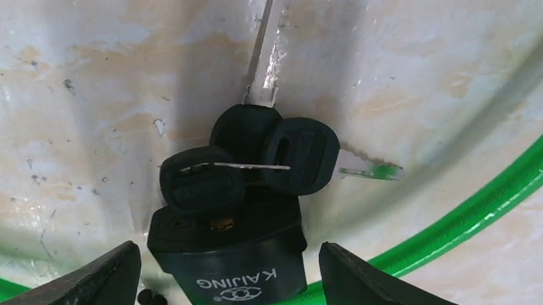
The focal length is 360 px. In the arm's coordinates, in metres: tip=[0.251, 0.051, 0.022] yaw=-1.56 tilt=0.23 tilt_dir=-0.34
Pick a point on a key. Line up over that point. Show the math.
Key: pixel (201, 186)
Going straight down, the gripper lands at: (232, 247)
Offset right in the image: about -0.011 m
Offset up in the image: about 0.039 m
Image right, in the arm's axes = (cos(yaw), sin(yaw)) = (cos(-1.56), sin(-1.56)) = (0.011, -1.000)
Image up, in the arm's axes = (-sin(yaw), cos(yaw)) = (1.000, 0.011)
Move = offset right * image right + offset up * image up = -0.011 * (0.011, -1.000) + 0.039 * (1.000, 0.011) = (0.039, 0.011) m
New position = tip + move = (0.251, 0.051) + (0.039, 0.011) = (0.290, 0.062) m
Length of the move = sqrt(0.039^2 + 0.011^2) = 0.041 m
Lined up to begin with (within 0.02 m)? 0.041 >= 0.02, so no
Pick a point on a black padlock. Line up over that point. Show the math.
Black padlock: pixel (230, 255)
Going straight down, the gripper lands at: (232, 247)
Offset right in the image: about -0.002 m
Offset up in the image: about 0.014 m, ignoring height (the point only appears below the landing spot because of the viewpoint)
Image right, in the arm's axes = (cos(yaw), sin(yaw)) = (cos(-1.56), sin(-1.56)) = (0.011, -1.000)
Image up, in the arm's axes = (-sin(yaw), cos(yaw)) = (1.000, 0.011)
Move = offset right * image right + offset up * image up = -0.002 * (0.011, -1.000) + 0.014 * (1.000, 0.011) = (0.014, 0.002) m
New position = tip + move = (0.251, 0.051) + (0.014, 0.002) = (0.265, 0.053) m
Length of the move = sqrt(0.014^2 + 0.002^2) = 0.014 m
Lined up to begin with (within 0.02 m)? 0.014 < 0.02, so yes
